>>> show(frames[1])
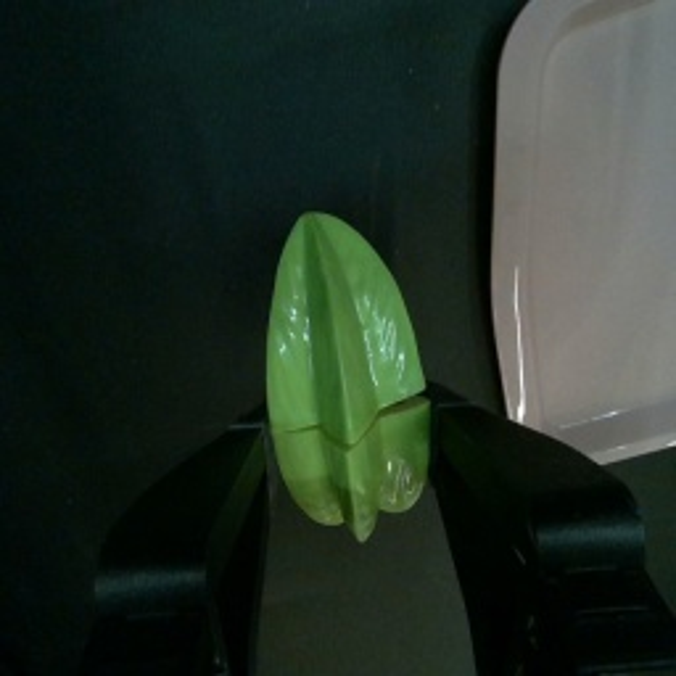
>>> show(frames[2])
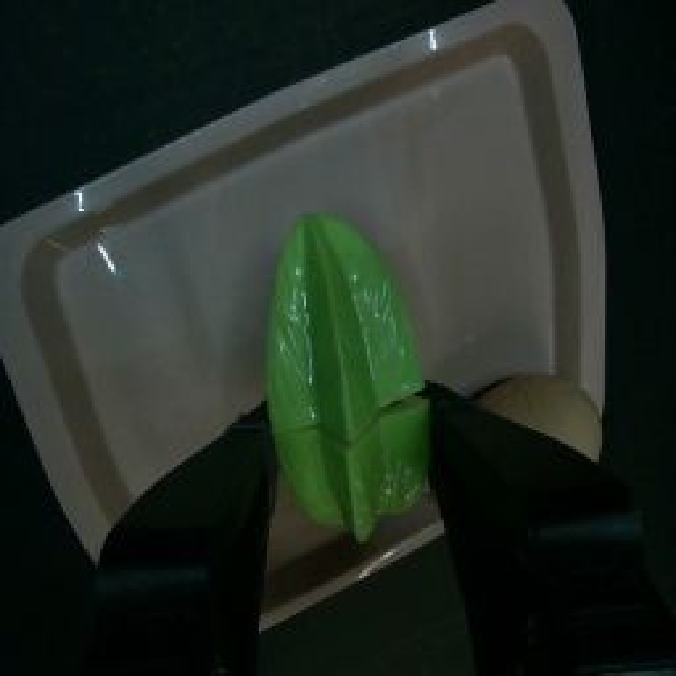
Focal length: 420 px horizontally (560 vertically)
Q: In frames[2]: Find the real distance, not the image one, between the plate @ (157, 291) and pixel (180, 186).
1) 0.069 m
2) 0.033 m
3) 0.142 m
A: 2
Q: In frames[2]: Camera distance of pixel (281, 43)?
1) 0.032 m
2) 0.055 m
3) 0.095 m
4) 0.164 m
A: 4
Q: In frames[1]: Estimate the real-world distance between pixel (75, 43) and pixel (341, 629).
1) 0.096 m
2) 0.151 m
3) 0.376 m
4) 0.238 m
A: 4
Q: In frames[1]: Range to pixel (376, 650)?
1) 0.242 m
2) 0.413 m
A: 1
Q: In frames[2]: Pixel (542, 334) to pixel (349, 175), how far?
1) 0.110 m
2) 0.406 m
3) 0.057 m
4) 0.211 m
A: 1
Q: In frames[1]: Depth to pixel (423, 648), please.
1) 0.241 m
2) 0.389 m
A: 1
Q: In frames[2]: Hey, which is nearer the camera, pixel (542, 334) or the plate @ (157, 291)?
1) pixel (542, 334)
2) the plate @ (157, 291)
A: 2
